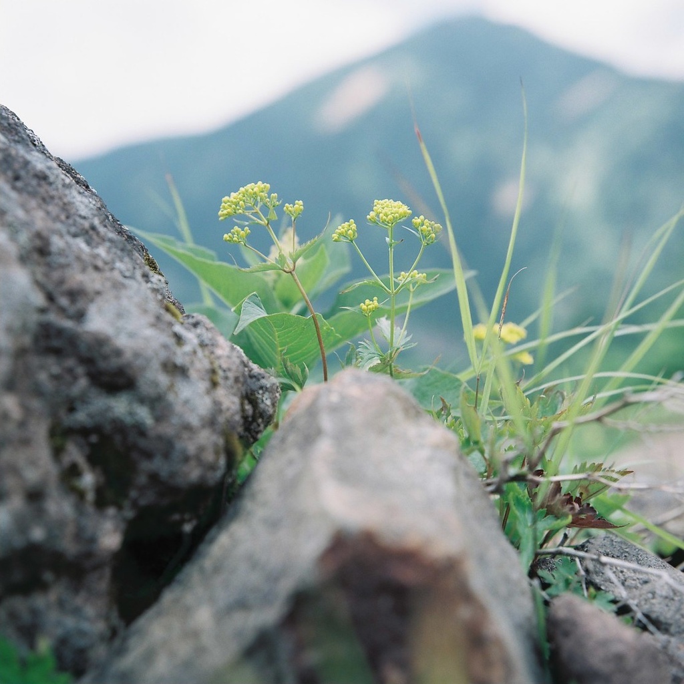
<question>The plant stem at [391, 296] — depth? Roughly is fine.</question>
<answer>The distance from the camera to the plant stem at [391, 296] comes out to 13 inches.</answer>
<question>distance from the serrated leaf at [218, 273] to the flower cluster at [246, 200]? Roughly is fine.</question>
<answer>The segment joining the serrated leaf at [218, 273] and the flower cluster at [246, 200] has a length of 4 inches.</answer>
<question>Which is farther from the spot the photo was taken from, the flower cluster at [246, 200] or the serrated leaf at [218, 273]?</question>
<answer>Ranking the flower cluster at [246, 200] and the serrated leaf at [218, 273] by depth, the farther comes out as the serrated leaf.</answer>
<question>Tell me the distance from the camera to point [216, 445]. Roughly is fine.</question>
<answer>The estimated depth of point [216, 445] from the camera is 10 inches.</answer>
